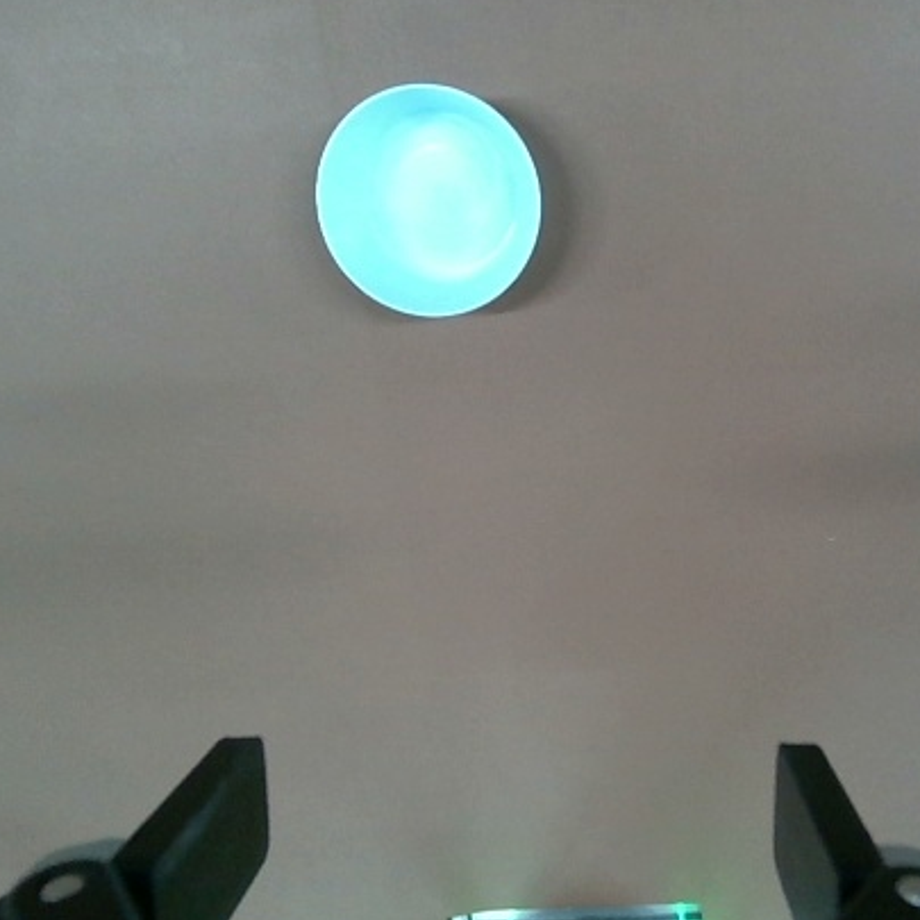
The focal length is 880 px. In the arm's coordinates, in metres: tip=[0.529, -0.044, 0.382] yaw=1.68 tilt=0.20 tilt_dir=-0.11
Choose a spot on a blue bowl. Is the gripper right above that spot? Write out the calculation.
Blue bowl: pixel (428, 191)
Where the gripper would land: (588, 348)
Error right in the picture ≈ -0.090 m
Error up in the picture ≈ 0.093 m
Picture right, in the arm's axes = (cos(yaw), sin(yaw)) = (cos(1.68), sin(1.68)) = (-0.109, 0.994)
Picture up, in the arm's axes = (-sin(yaw), cos(yaw)) = (-0.994, -0.109)
Move = error right × picture right + error up × picture up = -0.090 × (-0.109, 0.994) + 0.093 × (-0.994, -0.109) = (-0.083, -0.100) m
New position = tip + move = (0.529, -0.044) + (-0.083, -0.100) = (0.446, -0.144) m
Length of the move = √((-0.083)² + (-0.100)²) = 0.130 m
Lined up (within 0.02 m)? 0.130 ≥ 0.02, so no
